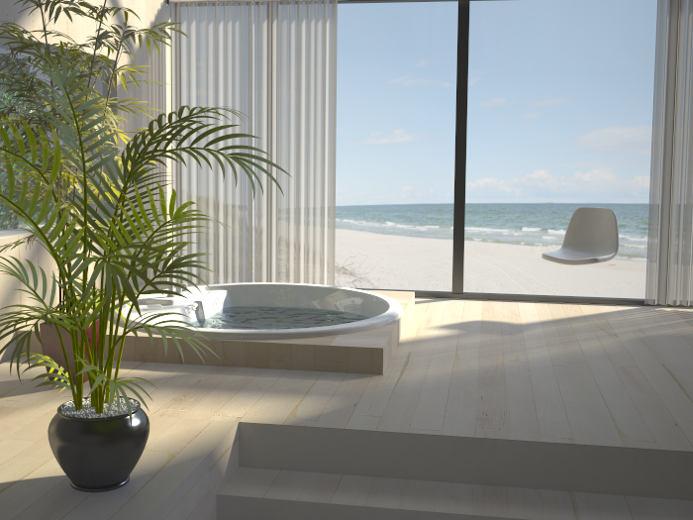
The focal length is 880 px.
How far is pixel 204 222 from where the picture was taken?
6.28m

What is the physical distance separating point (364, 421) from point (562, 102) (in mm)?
13370

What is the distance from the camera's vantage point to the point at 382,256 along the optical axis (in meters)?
16.4

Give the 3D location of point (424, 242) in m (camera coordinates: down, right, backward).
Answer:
(-0.34, 1.45, -16.35)

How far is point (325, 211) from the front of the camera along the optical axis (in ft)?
19.9

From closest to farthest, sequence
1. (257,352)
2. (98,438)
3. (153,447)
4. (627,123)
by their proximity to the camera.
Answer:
(98,438) → (153,447) → (257,352) → (627,123)

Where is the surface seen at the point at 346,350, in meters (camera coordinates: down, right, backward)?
(0.41, 0.00, -4.04)

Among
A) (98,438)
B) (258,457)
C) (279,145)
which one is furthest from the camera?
(279,145)

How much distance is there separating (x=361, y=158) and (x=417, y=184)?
113cm

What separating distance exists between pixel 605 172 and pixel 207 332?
41.9ft

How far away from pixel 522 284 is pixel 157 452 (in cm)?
1382

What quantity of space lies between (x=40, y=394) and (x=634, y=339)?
3.11 meters

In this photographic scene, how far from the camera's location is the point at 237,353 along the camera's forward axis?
13.6 ft

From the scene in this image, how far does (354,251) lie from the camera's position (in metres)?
16.3

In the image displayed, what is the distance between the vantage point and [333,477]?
3231mm

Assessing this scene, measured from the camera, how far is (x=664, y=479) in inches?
121

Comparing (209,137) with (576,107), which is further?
(576,107)

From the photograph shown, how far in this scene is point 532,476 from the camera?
3150 millimetres

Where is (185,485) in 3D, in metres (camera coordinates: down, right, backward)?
(0.70, -0.50, -2.75)

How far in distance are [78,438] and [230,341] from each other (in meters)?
1.62

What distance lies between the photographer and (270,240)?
617 centimetres

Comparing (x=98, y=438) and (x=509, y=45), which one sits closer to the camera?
(x=98, y=438)
